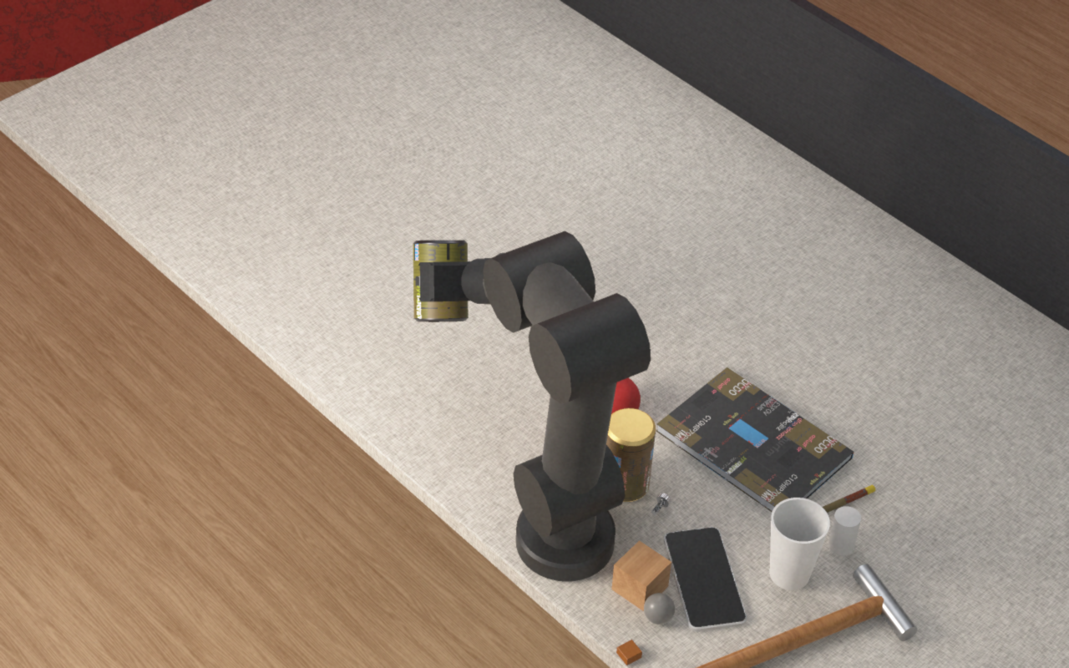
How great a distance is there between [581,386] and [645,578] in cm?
35.7

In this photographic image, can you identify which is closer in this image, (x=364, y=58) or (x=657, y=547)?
(x=657, y=547)

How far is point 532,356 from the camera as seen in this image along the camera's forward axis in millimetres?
2268

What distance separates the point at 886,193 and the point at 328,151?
88.5 cm

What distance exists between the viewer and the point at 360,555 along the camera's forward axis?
3.662m

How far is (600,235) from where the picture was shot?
116.80 inches

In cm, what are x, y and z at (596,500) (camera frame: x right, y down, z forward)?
(7.8, 21.0, 242.5)

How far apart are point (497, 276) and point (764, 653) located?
576mm

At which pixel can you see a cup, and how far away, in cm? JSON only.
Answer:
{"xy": [796, 541], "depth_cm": 241.5}

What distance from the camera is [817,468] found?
2.629m

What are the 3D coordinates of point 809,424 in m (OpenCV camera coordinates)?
(0.383, 0.126, 2.685)

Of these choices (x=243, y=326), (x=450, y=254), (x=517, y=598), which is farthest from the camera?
(x=517, y=598)

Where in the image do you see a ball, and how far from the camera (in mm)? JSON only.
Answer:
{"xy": [659, 609], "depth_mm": 2429}

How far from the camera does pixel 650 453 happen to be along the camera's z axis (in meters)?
2.542

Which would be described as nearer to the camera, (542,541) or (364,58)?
(542,541)

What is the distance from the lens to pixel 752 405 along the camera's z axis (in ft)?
8.881

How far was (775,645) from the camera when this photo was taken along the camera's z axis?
240.9 centimetres

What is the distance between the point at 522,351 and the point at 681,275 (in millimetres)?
292

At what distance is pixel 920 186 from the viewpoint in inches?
115.67
